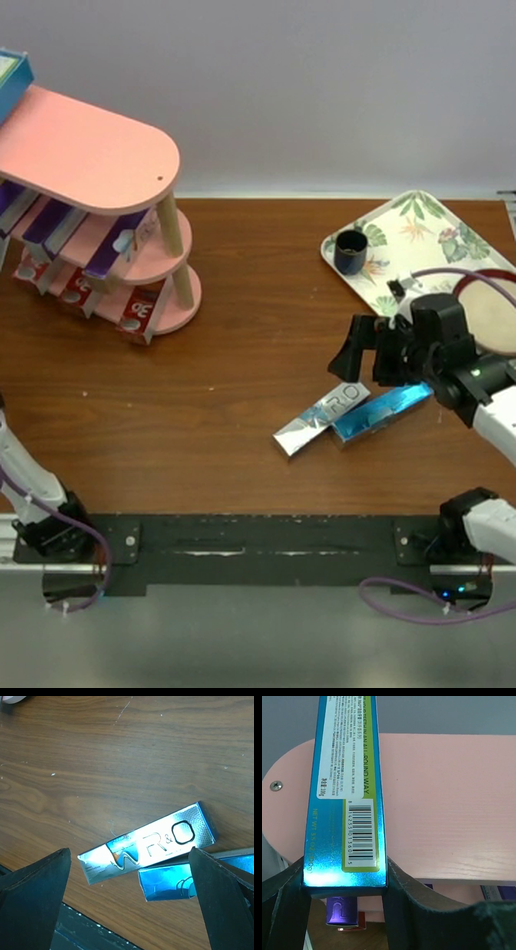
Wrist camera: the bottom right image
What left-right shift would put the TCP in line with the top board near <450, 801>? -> right by 97 millimeters
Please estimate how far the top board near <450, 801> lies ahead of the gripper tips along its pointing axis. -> 67 millimeters
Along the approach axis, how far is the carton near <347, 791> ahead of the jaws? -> 23 millimeters
